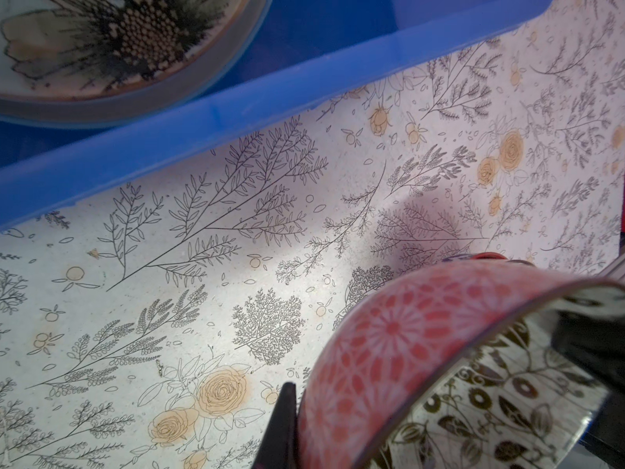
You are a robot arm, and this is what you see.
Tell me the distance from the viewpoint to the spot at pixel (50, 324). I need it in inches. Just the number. 6.0
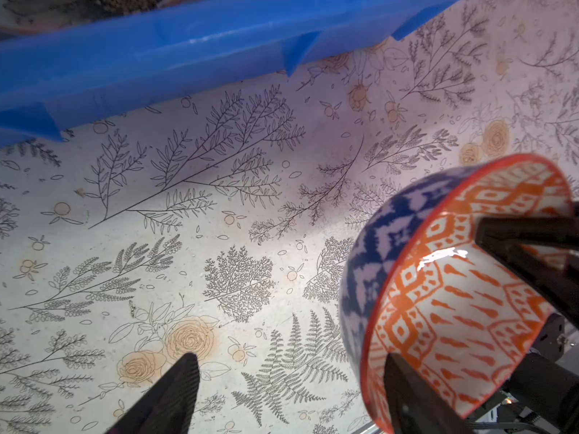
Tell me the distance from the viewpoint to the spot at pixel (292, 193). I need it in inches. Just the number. 8.2
